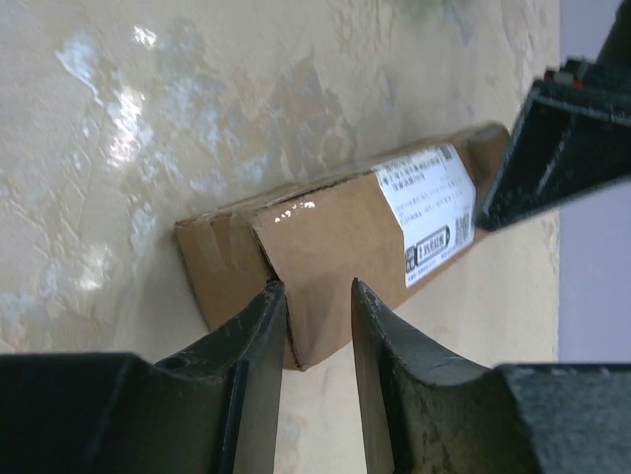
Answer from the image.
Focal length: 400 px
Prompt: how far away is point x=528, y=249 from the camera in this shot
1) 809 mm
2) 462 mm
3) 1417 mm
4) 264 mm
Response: 2

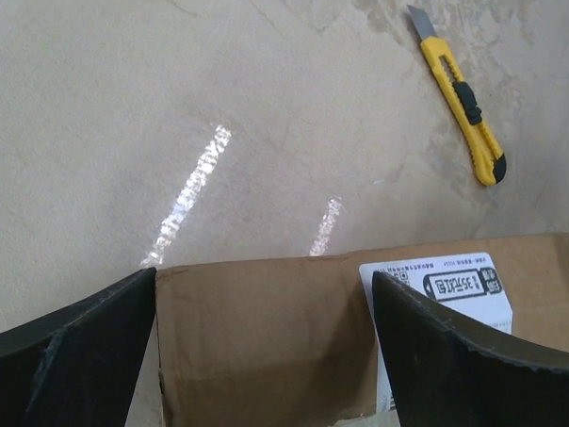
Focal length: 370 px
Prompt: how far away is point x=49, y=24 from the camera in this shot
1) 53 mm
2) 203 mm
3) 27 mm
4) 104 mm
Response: 2

